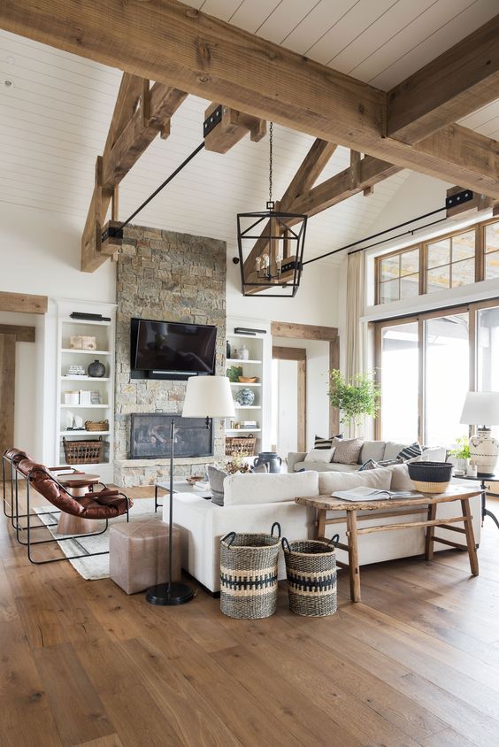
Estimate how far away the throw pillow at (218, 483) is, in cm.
426.2
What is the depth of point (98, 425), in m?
8.242
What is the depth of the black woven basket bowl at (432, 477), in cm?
418.8
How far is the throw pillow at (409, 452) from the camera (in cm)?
605.5
